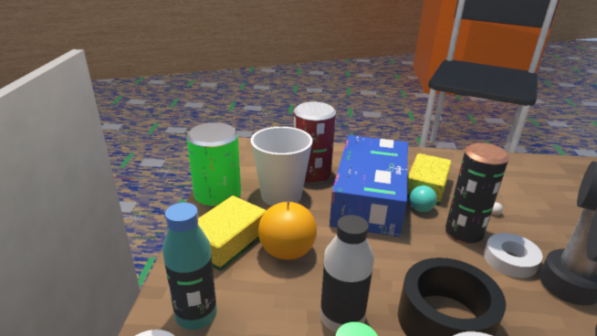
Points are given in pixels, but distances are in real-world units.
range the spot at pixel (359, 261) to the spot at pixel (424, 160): 0.358 m
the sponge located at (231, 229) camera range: 0.560 m
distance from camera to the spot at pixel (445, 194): 0.716 m
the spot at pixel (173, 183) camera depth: 2.038 m
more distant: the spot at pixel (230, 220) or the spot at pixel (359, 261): the spot at pixel (230, 220)
